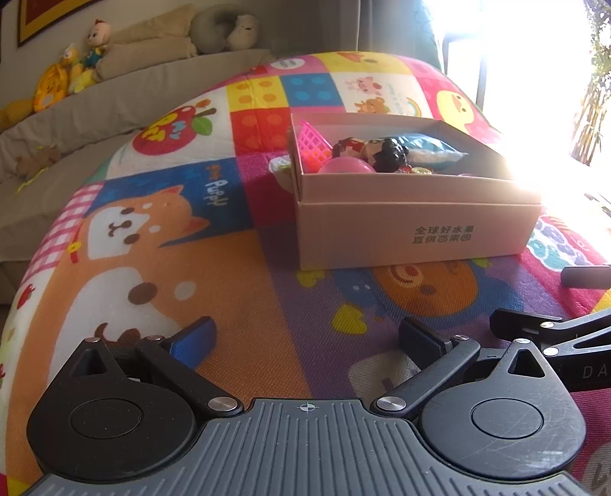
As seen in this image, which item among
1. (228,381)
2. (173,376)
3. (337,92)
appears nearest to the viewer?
(173,376)

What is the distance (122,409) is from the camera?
0.163ft

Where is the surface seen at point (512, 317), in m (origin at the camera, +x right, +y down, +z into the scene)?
(0.115, 0.037, 0.126)

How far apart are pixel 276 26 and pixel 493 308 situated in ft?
4.559

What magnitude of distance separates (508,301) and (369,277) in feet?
0.344

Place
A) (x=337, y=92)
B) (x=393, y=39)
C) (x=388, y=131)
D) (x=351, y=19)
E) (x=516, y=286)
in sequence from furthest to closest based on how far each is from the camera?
(x=393, y=39) → (x=351, y=19) → (x=337, y=92) → (x=388, y=131) → (x=516, y=286)

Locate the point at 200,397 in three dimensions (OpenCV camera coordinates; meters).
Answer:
(-0.027, 0.037, 0.062)

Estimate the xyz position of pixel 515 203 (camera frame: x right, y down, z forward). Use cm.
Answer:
(15.5, -3.6, 16.8)

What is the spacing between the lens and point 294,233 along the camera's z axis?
0.746ft

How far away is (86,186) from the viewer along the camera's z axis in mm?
315

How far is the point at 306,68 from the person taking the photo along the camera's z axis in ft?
1.567

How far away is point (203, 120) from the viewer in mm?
391

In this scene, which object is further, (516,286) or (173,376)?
(516,286)

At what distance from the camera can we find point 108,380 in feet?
0.193

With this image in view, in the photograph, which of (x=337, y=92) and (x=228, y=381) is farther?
(x=337, y=92)

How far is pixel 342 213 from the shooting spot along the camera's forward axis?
0.534 feet

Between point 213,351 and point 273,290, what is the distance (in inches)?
2.21

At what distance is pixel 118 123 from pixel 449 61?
322.9cm

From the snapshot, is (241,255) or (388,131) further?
(388,131)

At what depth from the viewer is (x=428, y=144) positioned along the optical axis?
23.7cm

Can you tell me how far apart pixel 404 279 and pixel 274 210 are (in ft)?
0.438

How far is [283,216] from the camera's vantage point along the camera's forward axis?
0.820 feet

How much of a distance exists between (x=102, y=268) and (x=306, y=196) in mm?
177
